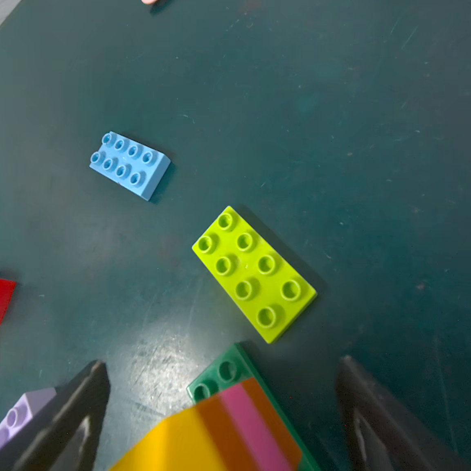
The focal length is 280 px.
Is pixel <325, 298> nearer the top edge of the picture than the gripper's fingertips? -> yes
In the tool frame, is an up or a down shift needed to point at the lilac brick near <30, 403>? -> down
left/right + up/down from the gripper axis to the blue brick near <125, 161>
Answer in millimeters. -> 68 mm to the left, then 34 mm up
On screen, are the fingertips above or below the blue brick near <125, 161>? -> below
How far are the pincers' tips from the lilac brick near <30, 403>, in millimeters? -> roughly 133 mm
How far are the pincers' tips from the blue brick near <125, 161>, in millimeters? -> roughly 159 mm
